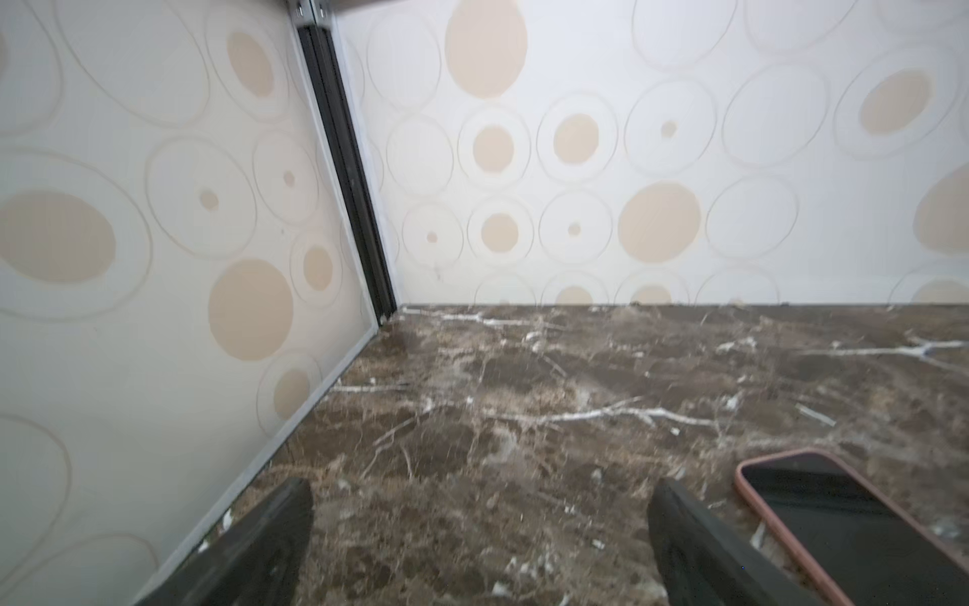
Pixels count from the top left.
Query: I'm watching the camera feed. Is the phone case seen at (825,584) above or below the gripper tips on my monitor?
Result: below
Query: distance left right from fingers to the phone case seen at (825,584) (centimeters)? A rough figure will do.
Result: 19 to the right
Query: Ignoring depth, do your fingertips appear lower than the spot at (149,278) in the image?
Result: yes
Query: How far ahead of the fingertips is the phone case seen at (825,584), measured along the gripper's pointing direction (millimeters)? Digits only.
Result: 41
